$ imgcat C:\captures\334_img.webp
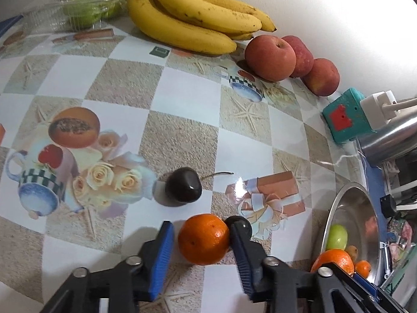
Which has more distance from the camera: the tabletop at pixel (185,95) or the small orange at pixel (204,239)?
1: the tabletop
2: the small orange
1
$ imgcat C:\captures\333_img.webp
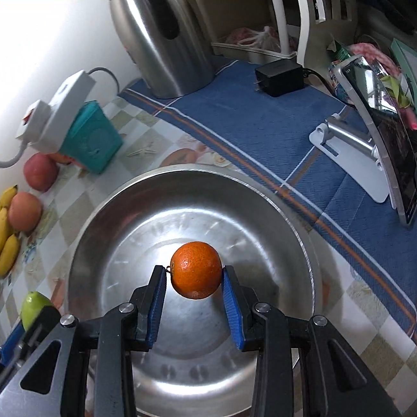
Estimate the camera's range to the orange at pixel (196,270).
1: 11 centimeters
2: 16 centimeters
1
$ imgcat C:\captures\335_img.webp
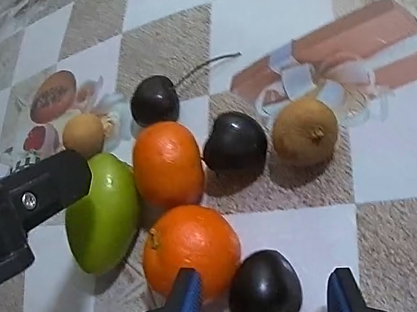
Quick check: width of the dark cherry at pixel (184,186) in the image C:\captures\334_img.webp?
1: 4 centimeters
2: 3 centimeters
2
